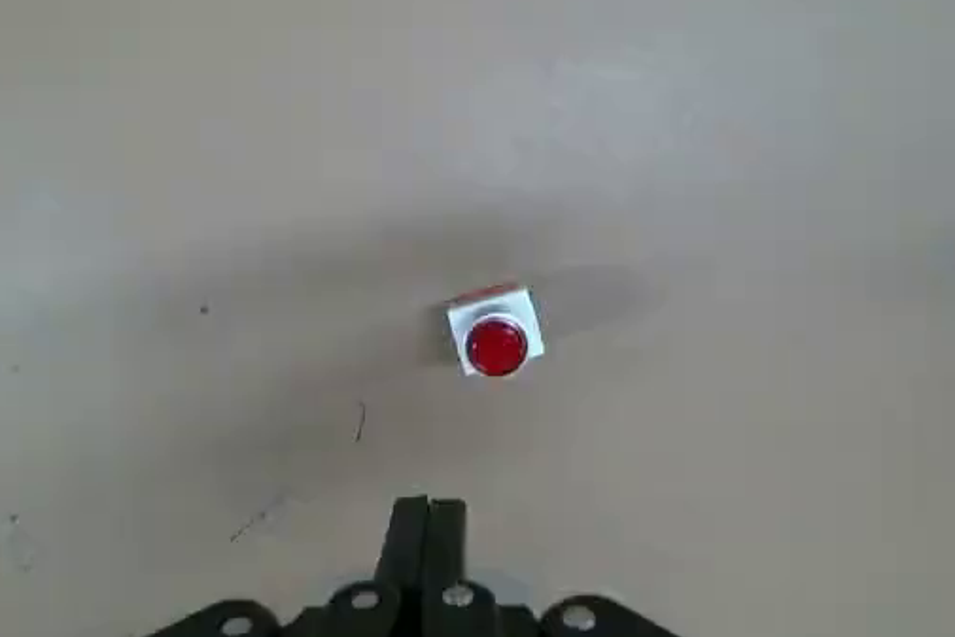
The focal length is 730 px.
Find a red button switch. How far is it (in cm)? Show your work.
Location: (496, 346)
Opposite edges: (466, 346), (526, 346)
Size in pixels = 526 - 466 = 60 px
Actual size ~ 2.4 cm
Depth = focal length * actual size / size in pixels = 730 * 2.4 / 60 = 29.2 cm
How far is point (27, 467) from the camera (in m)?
0.381
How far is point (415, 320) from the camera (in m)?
0.366
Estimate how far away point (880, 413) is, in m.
0.365
